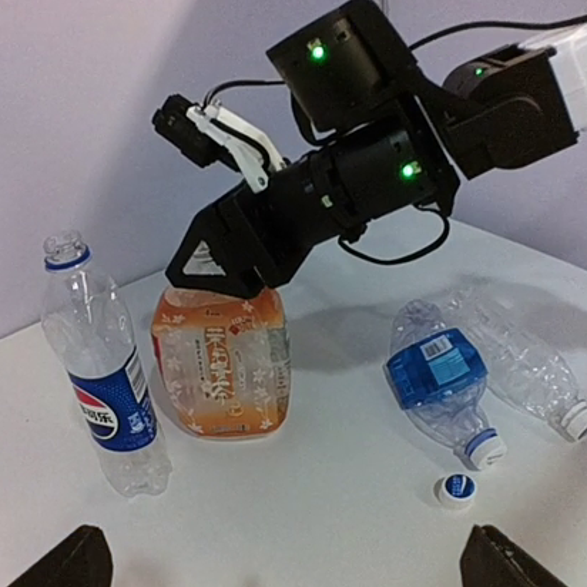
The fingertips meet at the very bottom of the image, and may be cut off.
Question: How far are the pincers' tips from the white cap seen at x=453, y=490?
A) 17 centimeters
B) 31 centimeters
C) 10 centimeters
Answer: B)

